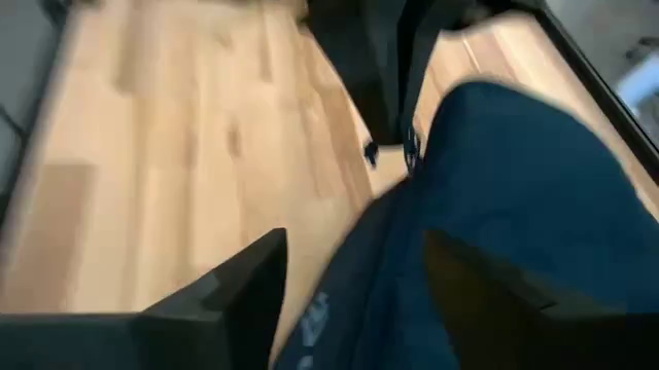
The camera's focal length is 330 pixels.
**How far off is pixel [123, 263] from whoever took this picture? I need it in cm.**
27.6 cm

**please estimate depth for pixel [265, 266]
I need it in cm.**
7.6 cm

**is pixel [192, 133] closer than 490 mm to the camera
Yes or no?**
yes

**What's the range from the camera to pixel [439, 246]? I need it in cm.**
9.3 cm

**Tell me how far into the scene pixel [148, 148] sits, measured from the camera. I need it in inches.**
13.2 in

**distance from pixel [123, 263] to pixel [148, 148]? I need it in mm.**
118 mm

